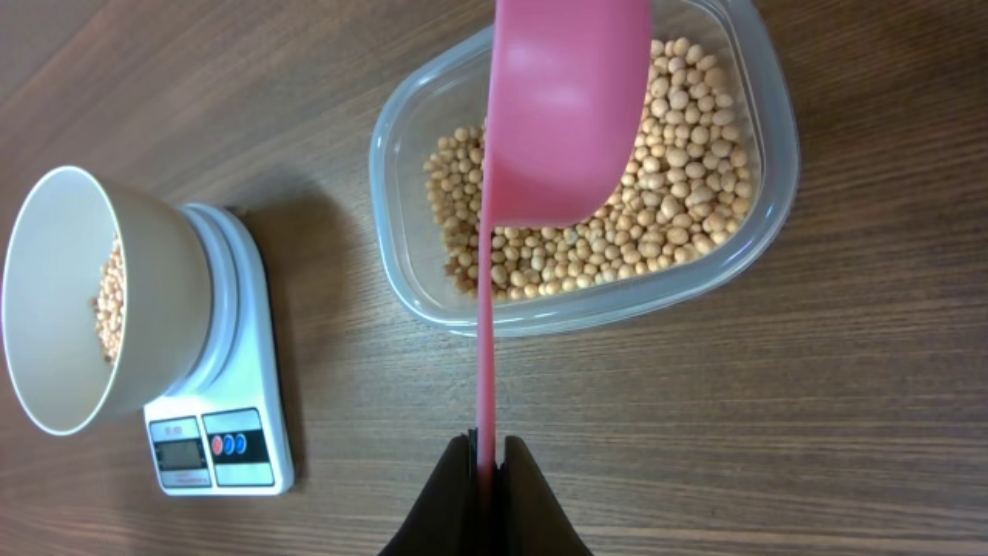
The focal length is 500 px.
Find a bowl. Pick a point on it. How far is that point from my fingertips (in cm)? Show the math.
Where the fingertips would meet: pixel (487, 461), depth ≈ 9.5 cm
Bowl: pixel (77, 388), depth ≈ 35.0 cm
Ahead = object depth − fingertip depth = 35.0 − 9.5 = 25.5 cm
Right of the fingertips ≈ -29.0 cm
Down from the fingertips ≈ 4.4 cm
Distance = √(ahead² + right² + down²) = √(25.5² + (-29.0)² + 4.4²) = 38.9 cm
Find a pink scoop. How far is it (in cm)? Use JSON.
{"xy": [571, 44], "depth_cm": 9.5}
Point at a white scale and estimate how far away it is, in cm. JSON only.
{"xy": [218, 434], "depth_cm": 36.1}
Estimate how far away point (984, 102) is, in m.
0.18
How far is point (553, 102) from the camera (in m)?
0.10
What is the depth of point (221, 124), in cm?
40.4
